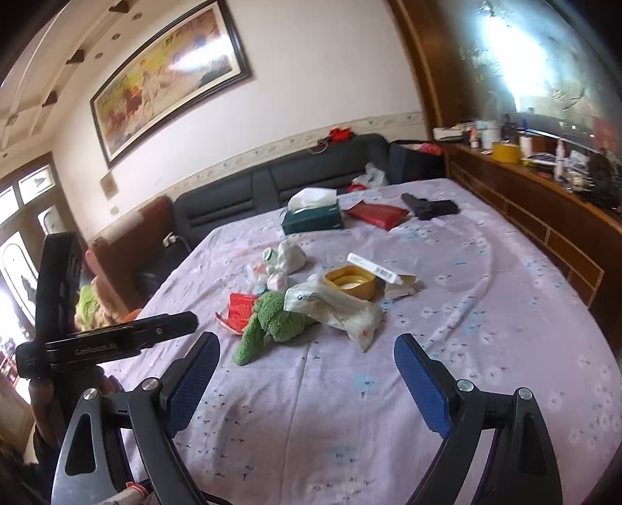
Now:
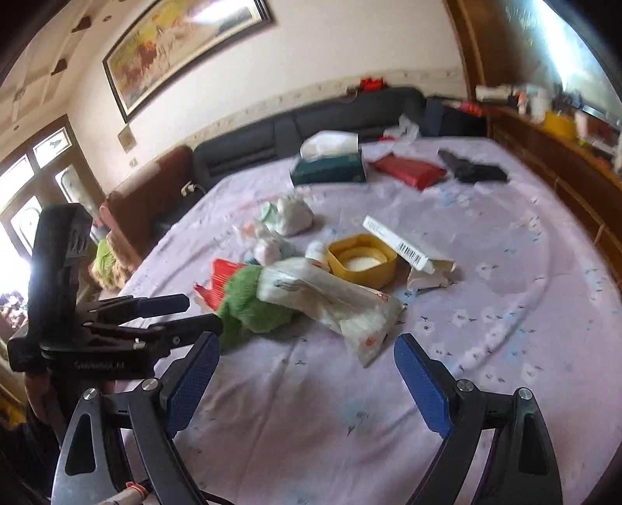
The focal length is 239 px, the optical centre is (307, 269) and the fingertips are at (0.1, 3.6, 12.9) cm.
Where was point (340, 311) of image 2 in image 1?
[342, 315]
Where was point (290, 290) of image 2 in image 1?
[309, 300]
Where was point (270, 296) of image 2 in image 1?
[294, 307]
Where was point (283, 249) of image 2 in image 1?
[288, 281]
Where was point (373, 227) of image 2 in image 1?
[355, 260]
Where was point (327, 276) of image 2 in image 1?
[332, 290]
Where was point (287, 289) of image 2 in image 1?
[307, 300]
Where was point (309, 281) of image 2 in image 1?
[321, 293]
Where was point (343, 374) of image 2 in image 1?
[349, 359]
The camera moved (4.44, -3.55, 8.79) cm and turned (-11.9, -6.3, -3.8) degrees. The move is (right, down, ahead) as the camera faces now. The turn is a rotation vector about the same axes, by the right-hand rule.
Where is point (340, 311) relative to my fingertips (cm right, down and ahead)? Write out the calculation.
Same point in image 1: (342, 315)
Lens distortion: small
Corrected for the turn = (342, 315) rotated by (11.9, 6.3, 3.8) degrees = (367, 268)
Parallax in y = 268 - 311 = -43 px
Pixels from centre = 268 - 269 = -1 px
Depth = (focal length * move down - pixels from centre * move ahead) / parallax = (239 * (-3.55) - (-1) * 8.79) / (-43) = (-848.45 - (-8.79)) / (-43) = -839.66 / (-43) = 19.5 cm
Right of the camera: about 2.7 cm
Down from the camera: about 3.6 cm
From the fingertips = (right, down, depth) - fingertips = (2.7, 3.6, 19.5) - (0.1, 3.6, 12.9) = (2.6, 0.0, 6.6) cm
Would the fingertips close on that exact spot? no
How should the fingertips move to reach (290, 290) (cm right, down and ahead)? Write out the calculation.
Same point in image 1: (309, 300)
Lens distortion: small
Corrected for the turn = (309, 300) rotated by (11.9, 6.3, 3.8) degrees = (335, 251)
Parallax in x = 335 - 290 = 45 px
Pixels from centre = 335 - 307 = 28 px
Depth = (focal length * move right - pixels from centre * move ahead) / parallax = (239 * 4.44 - 28 * 8.79) / 45 = (1061.16 - 246.12) / 45 = 815.04 / 45 = 18.1 cm
Right of the camera = (x - centre x) * depth / focal length = (290 - 307) * 18.1 / 239 = -1.3 cm
Down from the camera = (y - centre y) * depth / focal length = (290 - 269) * 18.1 / 239 = 1.6 cm
From the fingertips = (right, down, depth) - fingertips = (-1.3, 1.6, 18.1) - (0.1, 3.6, 12.9) = (-1.4, -2.0, 5.2) cm
Would the fingertips close on that exact spot? no
